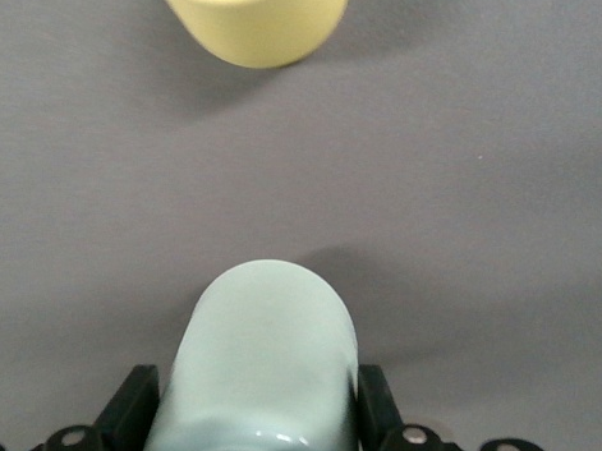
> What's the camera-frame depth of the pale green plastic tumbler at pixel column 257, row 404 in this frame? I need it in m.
0.118
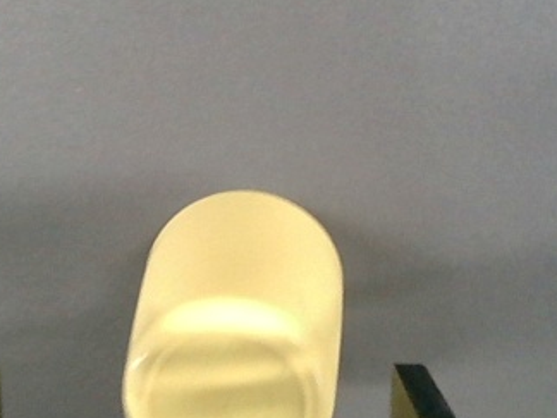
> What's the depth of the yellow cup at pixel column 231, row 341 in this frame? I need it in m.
0.177
